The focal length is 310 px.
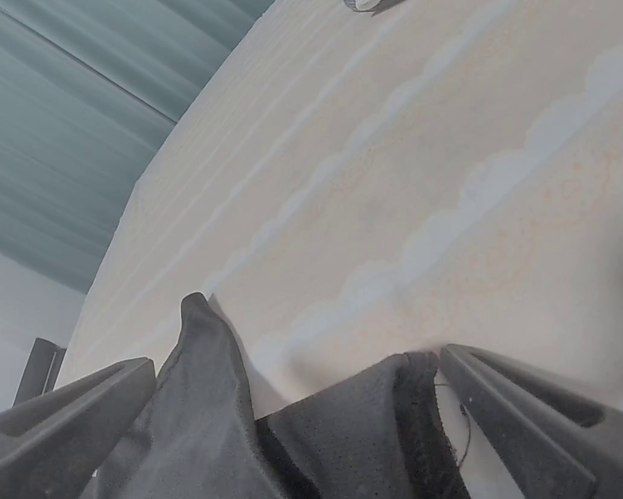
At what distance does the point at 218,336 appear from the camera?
0.561 ft

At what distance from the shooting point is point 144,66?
1.12 meters

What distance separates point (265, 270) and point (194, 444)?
0.10 meters

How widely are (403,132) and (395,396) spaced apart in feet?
0.35

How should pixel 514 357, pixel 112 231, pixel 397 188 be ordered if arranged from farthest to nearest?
pixel 112 231 > pixel 397 188 > pixel 514 357

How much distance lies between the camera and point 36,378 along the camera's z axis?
152.1cm

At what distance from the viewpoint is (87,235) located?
1.71 m

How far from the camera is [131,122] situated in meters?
1.28

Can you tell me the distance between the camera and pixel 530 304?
0.07 m

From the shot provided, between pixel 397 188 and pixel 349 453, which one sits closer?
pixel 349 453

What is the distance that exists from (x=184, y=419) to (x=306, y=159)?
0.17 metres

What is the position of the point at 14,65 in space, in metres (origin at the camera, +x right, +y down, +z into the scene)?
(-1.395, -0.812, 0.925)

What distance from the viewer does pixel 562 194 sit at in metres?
0.07

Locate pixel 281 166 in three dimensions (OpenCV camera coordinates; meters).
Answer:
(-0.021, -0.057, 0.211)

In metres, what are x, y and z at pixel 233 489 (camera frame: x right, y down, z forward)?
(-0.026, 0.087, 0.098)

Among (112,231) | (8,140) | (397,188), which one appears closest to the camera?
(397,188)

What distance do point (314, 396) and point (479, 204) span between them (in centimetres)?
8.1

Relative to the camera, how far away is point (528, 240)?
0.257 feet

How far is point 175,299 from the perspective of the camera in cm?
25.5

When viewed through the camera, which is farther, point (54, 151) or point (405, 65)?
point (54, 151)

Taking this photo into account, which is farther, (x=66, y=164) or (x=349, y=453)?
(x=66, y=164)

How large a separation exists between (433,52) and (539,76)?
6.6 cm

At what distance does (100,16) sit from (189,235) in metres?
1.35
